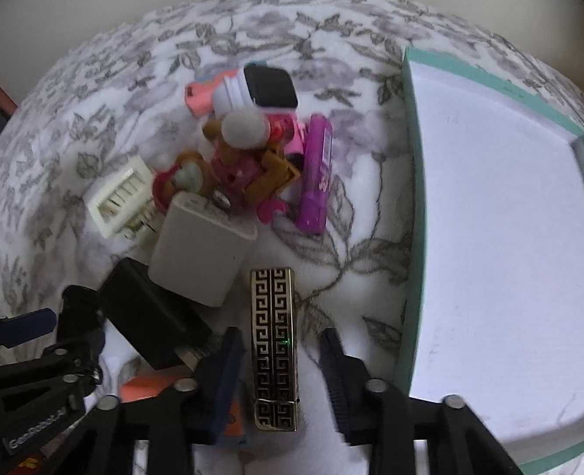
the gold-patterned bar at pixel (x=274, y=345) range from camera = 116 mm
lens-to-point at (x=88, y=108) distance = 238 mm
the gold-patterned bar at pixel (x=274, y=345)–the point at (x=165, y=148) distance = 167 mm
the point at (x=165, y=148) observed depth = 187 mm
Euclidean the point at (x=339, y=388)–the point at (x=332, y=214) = 99 mm
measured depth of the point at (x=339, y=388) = 78 mm
